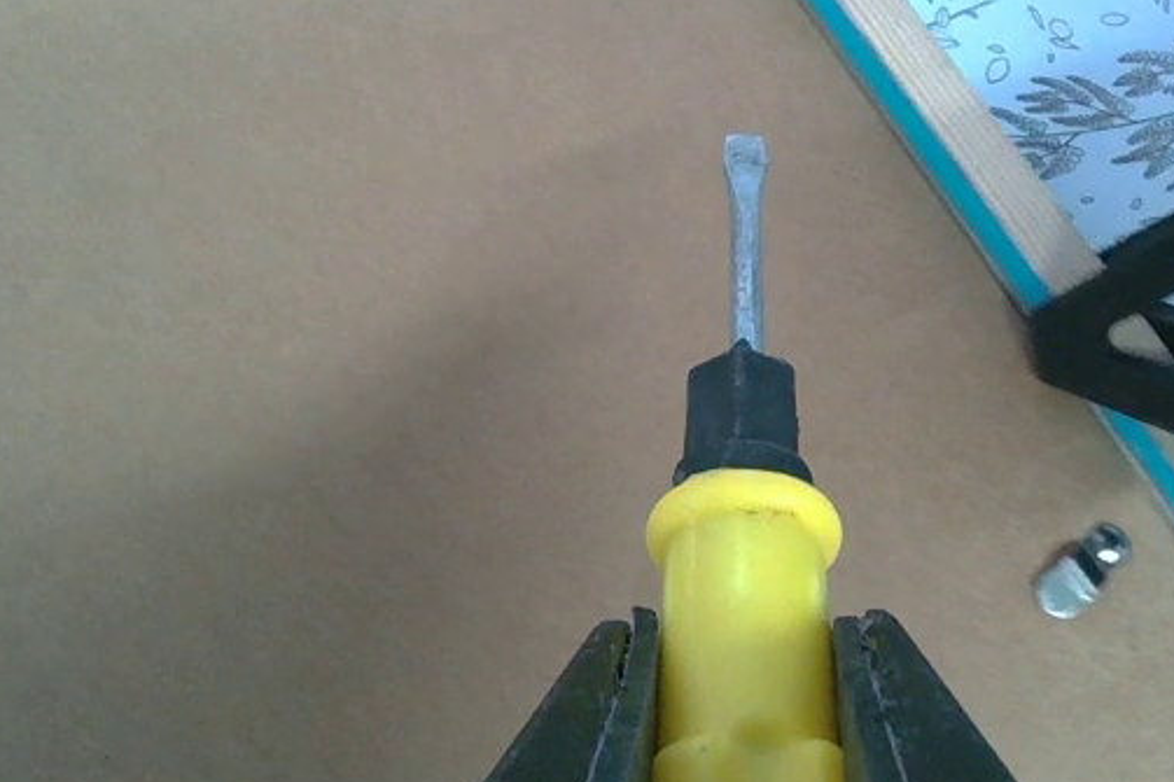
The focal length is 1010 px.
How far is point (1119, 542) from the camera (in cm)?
18.6
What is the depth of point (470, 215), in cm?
18.6
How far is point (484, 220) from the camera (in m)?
0.186
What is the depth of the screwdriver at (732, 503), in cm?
9.5
